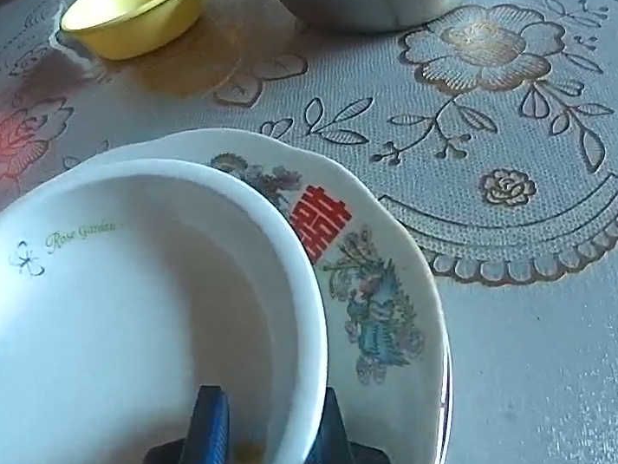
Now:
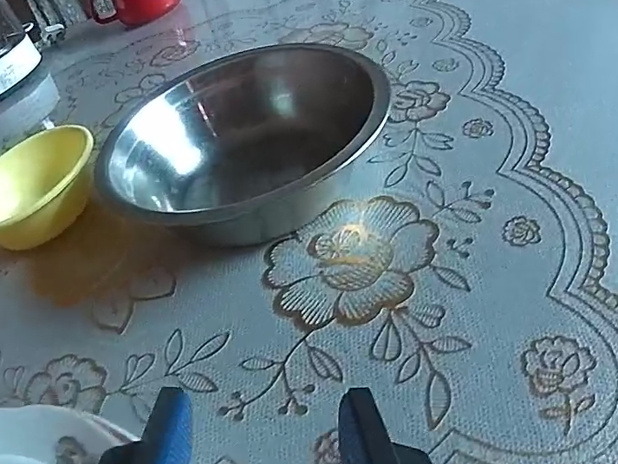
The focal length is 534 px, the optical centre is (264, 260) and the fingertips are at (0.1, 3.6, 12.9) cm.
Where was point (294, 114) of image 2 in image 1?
out of view
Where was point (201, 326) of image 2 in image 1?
[341, 94]
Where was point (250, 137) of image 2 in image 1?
out of view
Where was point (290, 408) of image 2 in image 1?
[448, 152]
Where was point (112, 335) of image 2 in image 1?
[240, 109]
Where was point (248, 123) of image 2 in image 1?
out of view
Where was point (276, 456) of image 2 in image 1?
[439, 193]
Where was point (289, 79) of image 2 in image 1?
out of view
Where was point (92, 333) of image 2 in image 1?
[216, 110]
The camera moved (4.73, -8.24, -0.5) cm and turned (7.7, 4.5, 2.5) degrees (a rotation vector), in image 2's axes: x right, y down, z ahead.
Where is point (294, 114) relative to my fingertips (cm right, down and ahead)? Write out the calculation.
Match in image 1: out of view, so can't triangulate
Depth ≈ 33.3 cm
Right of the camera ≈ 1.9 cm
Down from the camera ≈ -9.4 cm
Offset = (right, down, depth) − fingertips = (1.9, -9.4, 33.3) − (0.1, 3.6, 12.9) = (1.8, -13.0, 20.4) cm
Is that point where the fingertips would close? no
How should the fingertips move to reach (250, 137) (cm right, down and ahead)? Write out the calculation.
Match in image 1: out of view, so can't triangulate
Depth ≈ 34.7 cm
Right of the camera = (x − centre x) × depth ÷ focal length = (250 − 264) × 34.7 ÷ 534 = -0.9 cm
Down from the camera = (y − centre y) × depth ÷ focal length = (137 − 260) × 34.7 ÷ 534 = -8.0 cm
Offset = (right, down, depth) − fingertips = (-0.9, -8.0, 34.7) − (0.1, 3.6, 12.9) = (-1.0, -11.6, 21.8) cm
Is that point where the fingertips would close? no
